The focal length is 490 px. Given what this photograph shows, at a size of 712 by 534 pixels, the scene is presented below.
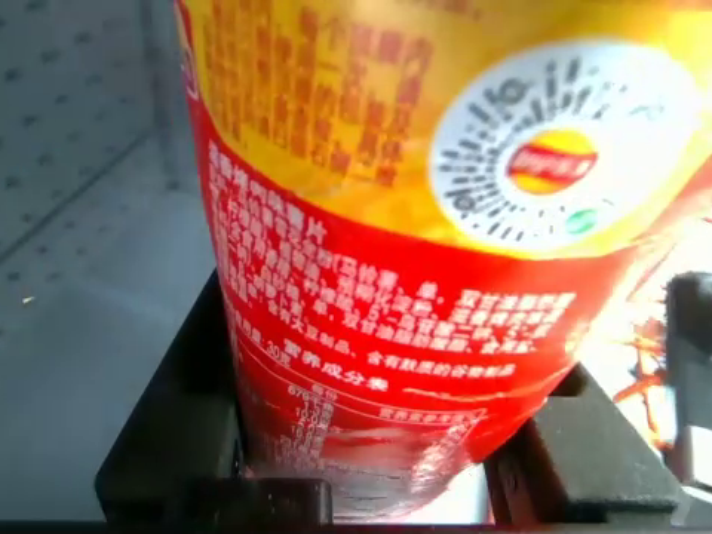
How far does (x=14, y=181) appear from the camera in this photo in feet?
0.795

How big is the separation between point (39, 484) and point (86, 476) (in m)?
0.022

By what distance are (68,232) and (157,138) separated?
0.325 feet

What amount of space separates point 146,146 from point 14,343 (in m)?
0.158

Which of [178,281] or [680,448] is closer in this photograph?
[178,281]

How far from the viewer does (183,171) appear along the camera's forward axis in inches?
15.13

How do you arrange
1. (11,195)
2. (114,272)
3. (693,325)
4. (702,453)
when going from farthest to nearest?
(693,325), (702,453), (114,272), (11,195)

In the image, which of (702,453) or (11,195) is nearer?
(11,195)

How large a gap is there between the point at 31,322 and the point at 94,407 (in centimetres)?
7.3

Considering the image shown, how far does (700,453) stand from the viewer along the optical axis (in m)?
0.410

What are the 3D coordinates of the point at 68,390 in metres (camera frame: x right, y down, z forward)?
(-0.161, 0.070, 0.257)

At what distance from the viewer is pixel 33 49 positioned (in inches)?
8.87

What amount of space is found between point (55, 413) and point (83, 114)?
17.1 centimetres

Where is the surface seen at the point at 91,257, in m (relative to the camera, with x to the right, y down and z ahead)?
(-0.181, -0.007, 0.316)

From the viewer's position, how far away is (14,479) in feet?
0.724

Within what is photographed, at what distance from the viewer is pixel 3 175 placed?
0.767 feet

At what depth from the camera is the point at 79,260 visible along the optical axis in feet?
1.010

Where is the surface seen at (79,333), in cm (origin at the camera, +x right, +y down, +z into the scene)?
(-16.9, 4.0, 28.1)

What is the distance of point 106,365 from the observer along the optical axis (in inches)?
10.70

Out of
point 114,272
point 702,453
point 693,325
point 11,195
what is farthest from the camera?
point 693,325

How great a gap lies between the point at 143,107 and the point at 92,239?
9.7 centimetres

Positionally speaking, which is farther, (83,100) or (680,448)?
(680,448)

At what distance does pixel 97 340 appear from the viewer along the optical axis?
0.281 m
